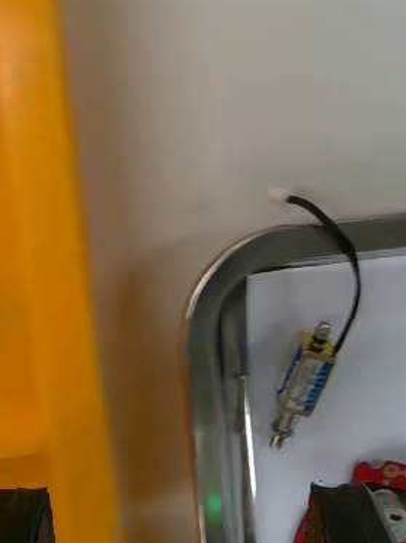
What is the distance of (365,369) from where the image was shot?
24.5 centimetres

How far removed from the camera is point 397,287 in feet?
0.78

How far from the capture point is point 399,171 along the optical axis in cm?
23.1

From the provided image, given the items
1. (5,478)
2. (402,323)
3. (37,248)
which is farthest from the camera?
(402,323)

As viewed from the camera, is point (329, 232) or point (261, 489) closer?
point (329, 232)

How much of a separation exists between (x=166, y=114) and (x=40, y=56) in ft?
0.25

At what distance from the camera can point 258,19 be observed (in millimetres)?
209

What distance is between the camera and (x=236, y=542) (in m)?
0.24

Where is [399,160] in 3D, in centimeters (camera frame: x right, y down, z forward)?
(7.9, -4.5, 23.0)

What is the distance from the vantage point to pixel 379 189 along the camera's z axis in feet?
0.76

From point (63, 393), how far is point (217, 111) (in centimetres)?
11.8

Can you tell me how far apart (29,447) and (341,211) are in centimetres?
15.7

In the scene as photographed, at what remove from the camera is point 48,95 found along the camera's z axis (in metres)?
0.14

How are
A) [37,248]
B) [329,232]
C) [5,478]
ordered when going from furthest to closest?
[5,478] → [329,232] → [37,248]

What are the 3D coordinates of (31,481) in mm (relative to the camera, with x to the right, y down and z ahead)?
(-66, 80, 222)

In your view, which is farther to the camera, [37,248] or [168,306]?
[168,306]

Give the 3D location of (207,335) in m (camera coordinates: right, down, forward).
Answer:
(0.001, 0.022, 0.203)

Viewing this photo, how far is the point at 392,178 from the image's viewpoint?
0.23m

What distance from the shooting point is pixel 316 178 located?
0.742 feet

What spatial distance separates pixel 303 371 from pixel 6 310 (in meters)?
0.12

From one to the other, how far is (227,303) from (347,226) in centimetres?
5.5

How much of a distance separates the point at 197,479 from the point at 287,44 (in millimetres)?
165

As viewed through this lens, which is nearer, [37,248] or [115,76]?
[37,248]
